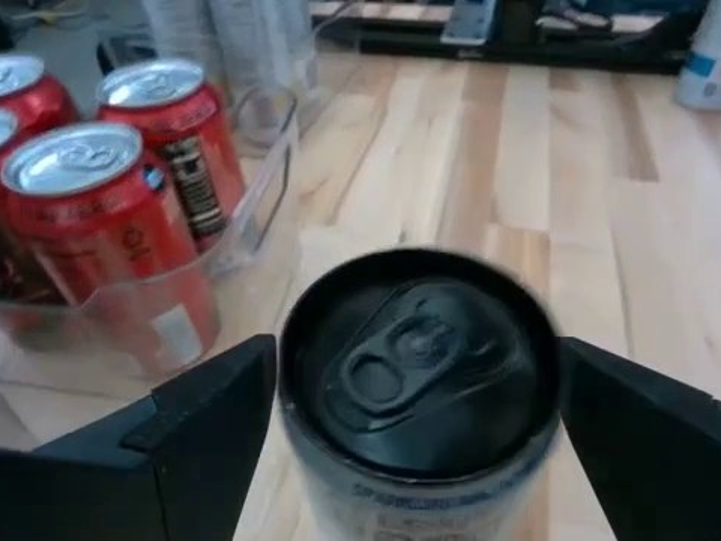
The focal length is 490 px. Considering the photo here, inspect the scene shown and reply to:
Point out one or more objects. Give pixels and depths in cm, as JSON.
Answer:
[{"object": "dark-topped can", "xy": [416, 368], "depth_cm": 9.6}]

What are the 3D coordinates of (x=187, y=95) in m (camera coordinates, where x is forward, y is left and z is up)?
(0.246, 0.087, 0.088)

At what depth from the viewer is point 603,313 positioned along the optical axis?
0.293m

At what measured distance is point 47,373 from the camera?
281 mm

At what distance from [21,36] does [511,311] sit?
4.041 meters

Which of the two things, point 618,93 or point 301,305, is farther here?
point 618,93

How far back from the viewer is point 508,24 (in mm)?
541

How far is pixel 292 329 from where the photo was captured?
4.03 inches

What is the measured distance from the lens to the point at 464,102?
493mm

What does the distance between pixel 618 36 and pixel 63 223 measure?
0.597 metres

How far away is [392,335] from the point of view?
99 mm

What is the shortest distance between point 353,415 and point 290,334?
2.2cm

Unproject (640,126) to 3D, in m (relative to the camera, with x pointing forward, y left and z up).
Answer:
(0.447, -0.262, 0.134)

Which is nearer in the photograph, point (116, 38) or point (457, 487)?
point (457, 487)

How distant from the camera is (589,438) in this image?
90 mm

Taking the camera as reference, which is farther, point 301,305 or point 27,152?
point 27,152

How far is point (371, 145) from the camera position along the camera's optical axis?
443mm

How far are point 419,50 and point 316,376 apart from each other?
56.0 cm
